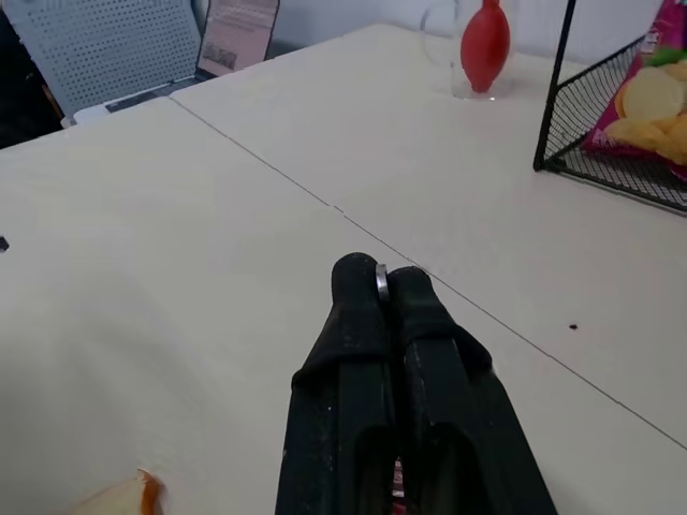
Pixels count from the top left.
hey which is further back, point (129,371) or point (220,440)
Point (129,371).
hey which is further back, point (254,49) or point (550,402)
Point (254,49).
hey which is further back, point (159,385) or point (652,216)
Point (652,216).
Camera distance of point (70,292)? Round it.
Roughly 0.29 m.
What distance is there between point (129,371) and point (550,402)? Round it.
Roughly 0.22 m.
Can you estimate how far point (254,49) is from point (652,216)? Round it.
Roughly 0.84 m.
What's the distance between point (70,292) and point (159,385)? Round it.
Roughly 0.12 m.
